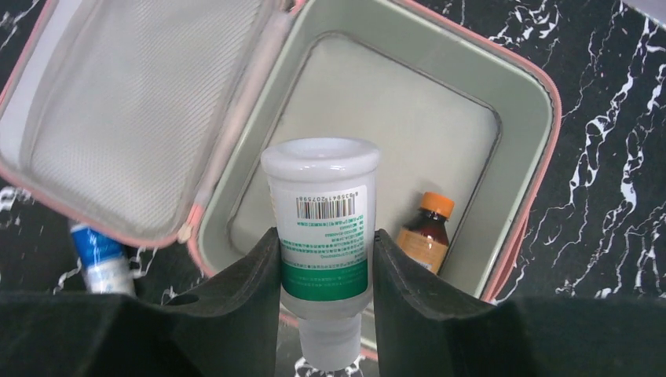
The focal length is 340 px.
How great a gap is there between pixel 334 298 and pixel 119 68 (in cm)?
27.5

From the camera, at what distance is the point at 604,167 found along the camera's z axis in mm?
360

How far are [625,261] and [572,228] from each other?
7.1cm

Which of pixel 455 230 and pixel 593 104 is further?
pixel 593 104

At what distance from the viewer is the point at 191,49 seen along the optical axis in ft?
0.87

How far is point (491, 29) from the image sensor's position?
0.35m

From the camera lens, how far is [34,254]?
1.025 ft

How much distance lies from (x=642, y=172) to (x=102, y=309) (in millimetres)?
486

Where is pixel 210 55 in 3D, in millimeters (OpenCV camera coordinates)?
(-94, -104, 258)

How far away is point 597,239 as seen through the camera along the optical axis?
358 millimetres

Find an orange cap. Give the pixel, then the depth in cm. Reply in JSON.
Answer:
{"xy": [437, 204], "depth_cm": 30.4}

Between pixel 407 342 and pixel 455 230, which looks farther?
pixel 455 230

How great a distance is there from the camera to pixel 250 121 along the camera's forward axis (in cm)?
25.2

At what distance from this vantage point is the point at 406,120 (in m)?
0.33

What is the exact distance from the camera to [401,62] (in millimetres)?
329

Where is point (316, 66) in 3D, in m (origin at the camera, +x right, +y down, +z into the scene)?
(-0.017, -0.121, 0.327)

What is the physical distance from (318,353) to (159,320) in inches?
4.50

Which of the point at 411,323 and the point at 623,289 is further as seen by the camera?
the point at 623,289

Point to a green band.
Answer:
(325, 281)
